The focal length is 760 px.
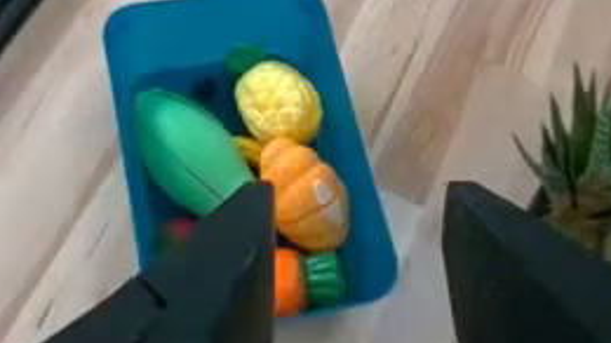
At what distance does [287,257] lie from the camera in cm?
41.6

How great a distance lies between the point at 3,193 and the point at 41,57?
0.294ft

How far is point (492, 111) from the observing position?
505mm

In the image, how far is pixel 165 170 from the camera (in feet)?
1.38

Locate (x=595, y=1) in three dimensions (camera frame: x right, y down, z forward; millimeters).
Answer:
(214, -126, 551)

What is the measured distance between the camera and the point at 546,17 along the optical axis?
21.20 inches

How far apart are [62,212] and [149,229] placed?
5.8 centimetres

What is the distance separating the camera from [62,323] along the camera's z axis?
41.8 cm

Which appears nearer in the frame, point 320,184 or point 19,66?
point 320,184

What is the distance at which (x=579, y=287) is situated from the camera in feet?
0.24

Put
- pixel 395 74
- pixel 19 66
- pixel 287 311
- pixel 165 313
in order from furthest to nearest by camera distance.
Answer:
pixel 395 74 → pixel 19 66 → pixel 287 311 → pixel 165 313

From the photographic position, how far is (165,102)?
1.421ft

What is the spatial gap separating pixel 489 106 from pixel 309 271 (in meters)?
0.18

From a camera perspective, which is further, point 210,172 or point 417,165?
point 417,165

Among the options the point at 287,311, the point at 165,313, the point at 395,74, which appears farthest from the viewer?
the point at 395,74

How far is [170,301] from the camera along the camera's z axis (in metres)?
0.07

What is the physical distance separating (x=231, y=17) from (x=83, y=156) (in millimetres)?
119

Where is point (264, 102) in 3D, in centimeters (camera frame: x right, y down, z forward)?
(-2.4, -4.0, 43.2)

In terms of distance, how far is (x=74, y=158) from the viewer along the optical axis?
0.45 metres

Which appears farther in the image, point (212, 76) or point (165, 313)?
point (212, 76)

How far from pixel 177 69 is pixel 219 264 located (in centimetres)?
41.2

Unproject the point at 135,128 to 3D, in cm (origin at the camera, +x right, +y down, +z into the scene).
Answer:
(-9.7, -2.5, 43.4)

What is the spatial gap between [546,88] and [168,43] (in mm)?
257
